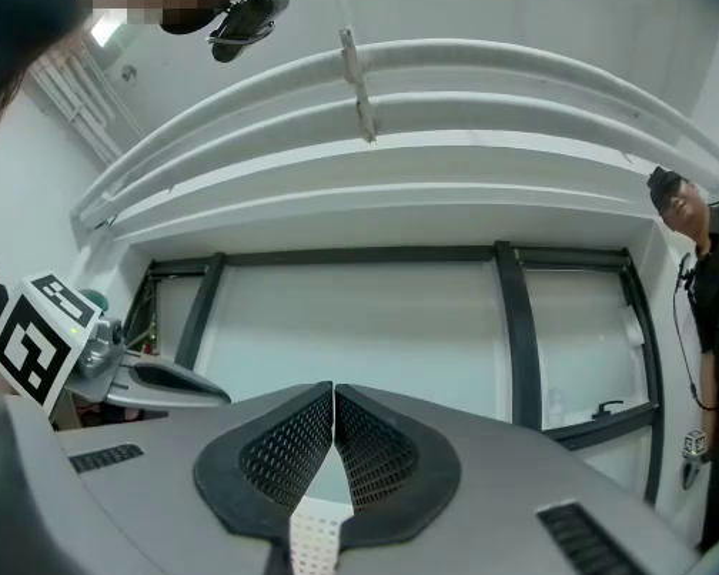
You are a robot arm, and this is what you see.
**Distance of pixel (x=233, y=240) from the lens? Roughly is fine.**
Approx. 108 cm.

**Estimate how far from the lens pixel (x=398, y=281) is. Roughly is fine.**
Approx. 106 cm.

**Let me know the depth of pixel (x=477, y=117). Roughly is fine.**
Approx. 63 cm.

**What's the camera depth reading for pixel (x=434, y=236)? Roughly is fine.**
Approx. 97 cm.

**Is pixel (x=501, y=248) less than 70 cm from the camera? Write 1 for yes and 0 for no.**
0

**how far away is pixel (x=186, y=159) from the camera in this shot
Roughly is fine.**
Approx. 78 cm.

**Straight-line distance, pixel (x=477, y=117) to pixel (x=434, y=236)? Roughly is fine.**
Approx. 53 cm.

